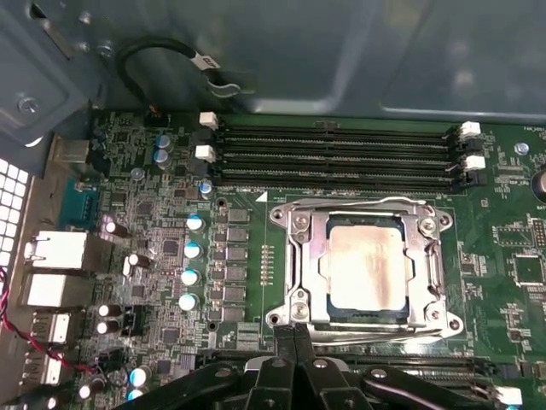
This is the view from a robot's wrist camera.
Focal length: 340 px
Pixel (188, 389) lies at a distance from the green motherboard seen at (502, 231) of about 186 mm.
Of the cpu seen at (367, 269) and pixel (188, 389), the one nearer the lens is pixel (188, 389).
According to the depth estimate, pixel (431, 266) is 178 mm from the camera.
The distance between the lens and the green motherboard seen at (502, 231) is 190 mm.
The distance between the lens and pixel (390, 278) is 174 mm.
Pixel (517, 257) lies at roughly 186 mm from the camera.
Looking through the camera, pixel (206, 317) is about 175 mm away.
